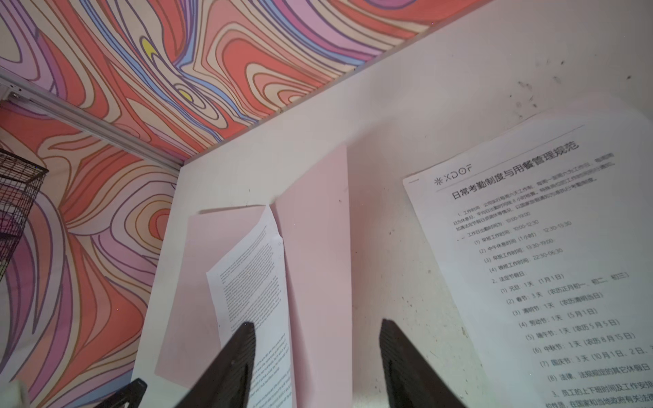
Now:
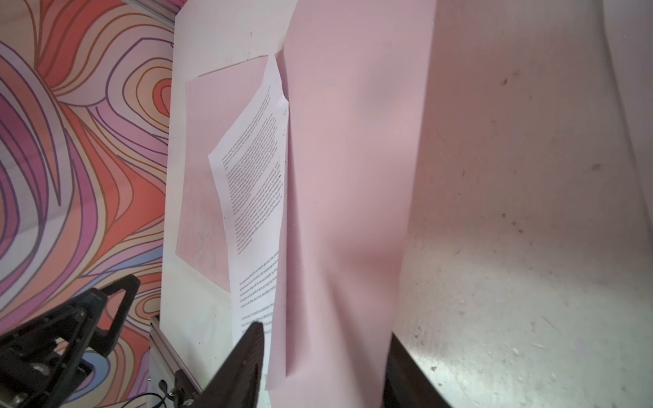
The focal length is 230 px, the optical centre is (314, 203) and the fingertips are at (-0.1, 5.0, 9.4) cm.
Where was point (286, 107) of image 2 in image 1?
[280, 241]
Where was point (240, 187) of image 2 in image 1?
[238, 296]
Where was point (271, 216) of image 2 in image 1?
[271, 316]
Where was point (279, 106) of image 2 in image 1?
[274, 239]
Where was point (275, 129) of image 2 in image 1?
[272, 254]
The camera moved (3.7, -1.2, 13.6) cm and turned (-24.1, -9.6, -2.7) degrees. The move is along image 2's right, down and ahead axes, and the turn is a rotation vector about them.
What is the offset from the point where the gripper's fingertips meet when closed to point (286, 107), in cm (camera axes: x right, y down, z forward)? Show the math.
Same point in image 1: (280, 241)
Lens distortion: small, but non-square pixels can throw off triangulation
Depth ≈ 25.2 cm
Right of the camera ≈ -3.1 cm
Down from the camera ≈ -9.9 cm
From the fingertips = (right, down, depth) - fingertips = (-3.1, -9.9, 25.2) - (-0.1, 5.0, 9.4) = (-3.0, -14.9, 15.8) cm
Is that point where the fingertips would close? no
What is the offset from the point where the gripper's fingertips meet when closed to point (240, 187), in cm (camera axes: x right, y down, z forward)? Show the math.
Same point in image 1: (238, 296)
Lens distortion: small
With the camera's turn undone = (238, 296) rotated by (24.1, 9.6, 2.7) degrees = (281, 191)
Shift in x = 281 - 240 = 41 px
Pixels from centre = 281 - 314 = -33 px
Depth = (focal length * move right - pixels from centre * move ahead) / shift = (230 * 3.7 - (-33) * 13.6) / 41 = (851 - (-448.8)) / 41 = 1299.8 / 41 = 31.7 cm
Right of the camera = (x - centre x) * depth / focal length = (240 - 314) * 31.7 / 230 = -10.2 cm
Down from the camera = (y - centre y) * depth / focal length = (187 - 203) * 31.7 / 230 = -2.2 cm
From the fingertips = (right, down, depth) - fingertips = (-10.2, -2.2, 31.7) - (-0.1, 5.0, 9.4) = (-10.1, -7.2, 22.3) cm
Is that point where the fingertips would close? no
